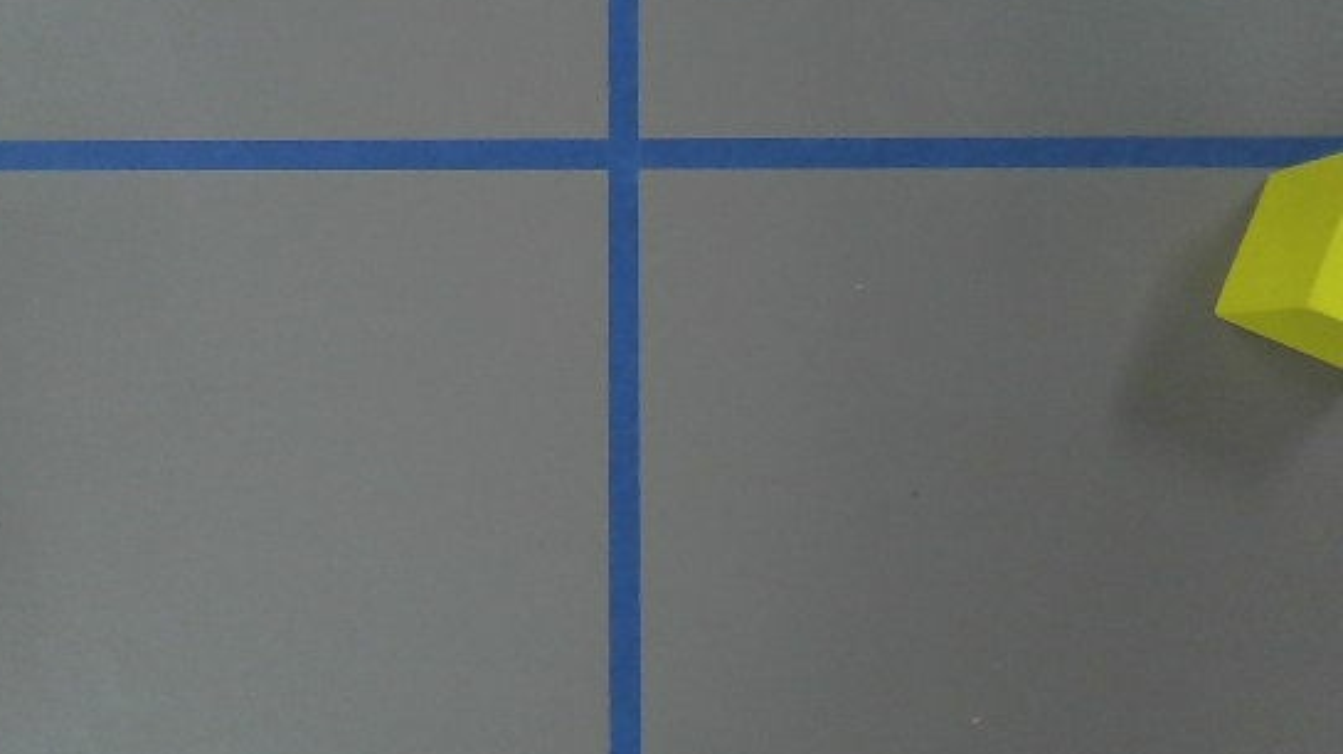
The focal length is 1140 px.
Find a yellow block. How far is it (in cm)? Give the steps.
Pixel: (1292, 264)
Edge pixels: (1278, 171), (1278, 343)
Span in pixels = 343 − 171 = 172 px
True span ≈ 5.3 cm
Depth = focal length × true span ÷ span in pixels = 1140 × 5.3 ÷ 172 = 35.1 cm
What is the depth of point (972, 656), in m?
0.360
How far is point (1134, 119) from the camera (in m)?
0.364
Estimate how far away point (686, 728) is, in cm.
36.4
